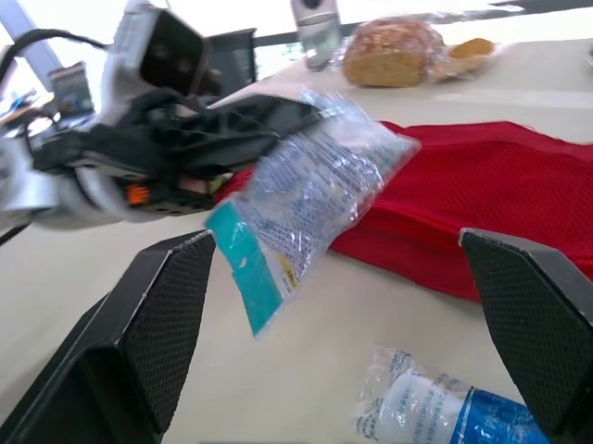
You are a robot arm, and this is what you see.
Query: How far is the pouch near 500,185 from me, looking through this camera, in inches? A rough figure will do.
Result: ~10 in
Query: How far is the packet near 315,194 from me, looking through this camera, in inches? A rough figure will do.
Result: ~6 in
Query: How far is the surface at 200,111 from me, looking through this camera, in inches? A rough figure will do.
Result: ~7 in
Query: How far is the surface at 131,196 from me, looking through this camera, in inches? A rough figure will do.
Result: ~7 in
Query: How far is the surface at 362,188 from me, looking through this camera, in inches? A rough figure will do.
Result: ~6 in
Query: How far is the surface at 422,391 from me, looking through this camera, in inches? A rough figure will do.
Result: ~6 in
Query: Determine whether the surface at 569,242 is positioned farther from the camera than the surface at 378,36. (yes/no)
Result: No
